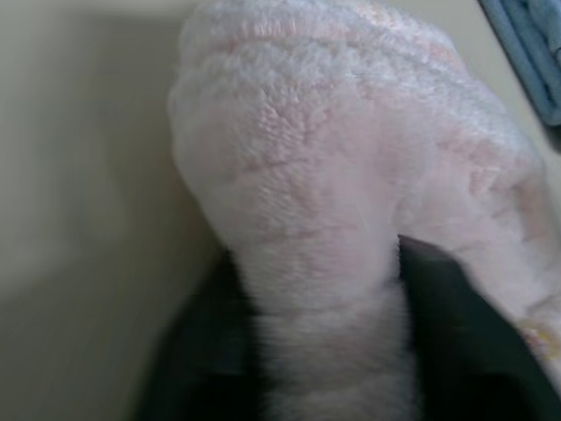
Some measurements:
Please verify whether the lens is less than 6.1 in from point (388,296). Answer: Yes.
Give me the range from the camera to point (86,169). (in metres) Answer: It's 0.081 m away.
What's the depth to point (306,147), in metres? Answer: That's 0.068 m.
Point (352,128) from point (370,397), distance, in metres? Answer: Around 0.048 m.
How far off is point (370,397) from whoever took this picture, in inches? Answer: Approximately 2.6 in.
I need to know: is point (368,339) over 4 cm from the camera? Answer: Yes.
